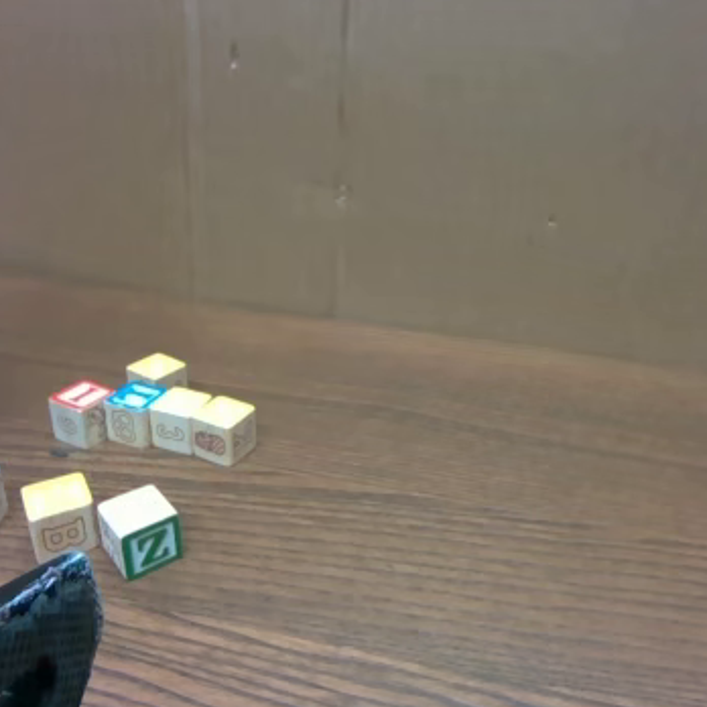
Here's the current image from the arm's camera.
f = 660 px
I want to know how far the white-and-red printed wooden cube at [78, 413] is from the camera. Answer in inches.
16.3 inches
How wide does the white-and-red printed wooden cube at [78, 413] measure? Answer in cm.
3.4 centimeters
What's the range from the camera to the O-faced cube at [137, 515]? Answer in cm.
33.0 centimeters
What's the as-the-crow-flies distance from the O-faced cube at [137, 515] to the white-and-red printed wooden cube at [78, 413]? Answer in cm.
12.0 centimeters
